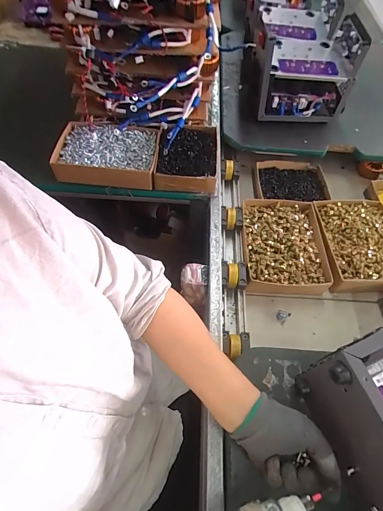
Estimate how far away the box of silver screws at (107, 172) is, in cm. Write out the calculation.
Edges: (53, 150), (157, 160)
Real span ~ 22.9 cm
Span in the image = sqrt((157 - 53)**2 + (160 - 150)**2) = 104 px
Focal length ~ 300 px
Depth = focal length * real span / span in the image = 300 * 22.9 / 104 = 66.1 cm
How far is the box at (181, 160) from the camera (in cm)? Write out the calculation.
Edges: (184, 127), (184, 192)
Real span ~ 14.5 cm
Span in the image = 192 - 127 = 65 px
Depth = focal length * real span / span in the image = 300 * 14.5 / 65 = 66.9 cm
